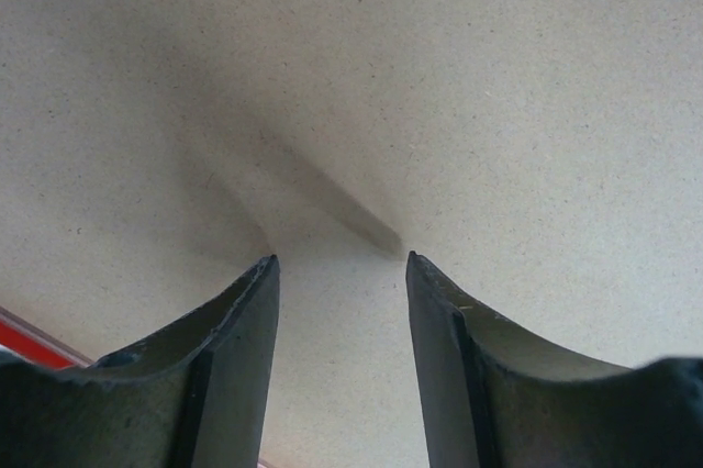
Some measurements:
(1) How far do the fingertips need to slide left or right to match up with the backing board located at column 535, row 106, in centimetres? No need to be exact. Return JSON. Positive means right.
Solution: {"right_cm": 6}
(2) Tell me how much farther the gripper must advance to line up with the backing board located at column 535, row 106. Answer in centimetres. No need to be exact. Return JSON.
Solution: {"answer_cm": 3}
